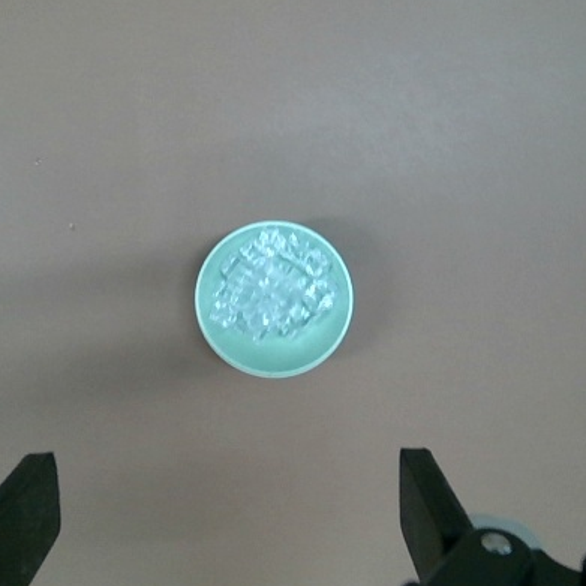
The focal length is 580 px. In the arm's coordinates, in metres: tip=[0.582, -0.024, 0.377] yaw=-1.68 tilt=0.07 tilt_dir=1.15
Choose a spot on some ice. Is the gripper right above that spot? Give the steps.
Ice: at (273, 291)
Going straight down, the gripper lands at: (277, 278)
Error right in the image ≈ -0.003 m
Error up in the image ≈ -0.011 m
Image right, in the arm's axes = (cos(yaw), sin(yaw)) = (cos(-1.68), sin(-1.68)) = (-0.109, -0.994)
Image up, in the arm's axes = (-sin(yaw), cos(yaw)) = (0.994, -0.109)
Move = error right × image right + error up × image up = -0.003 × (-0.109, -0.994) + (-0.011) × (0.994, -0.109) = (-0.011, 0.004) m
New position = tip + move = (0.582, -0.024) + (-0.011, 0.004) = (0.571, -0.020) m
Length of the move = √((-0.011)² + 0.004²) = 0.012 m
Lined up (within 0.02 m)? 0.012 < 0.02, so yes
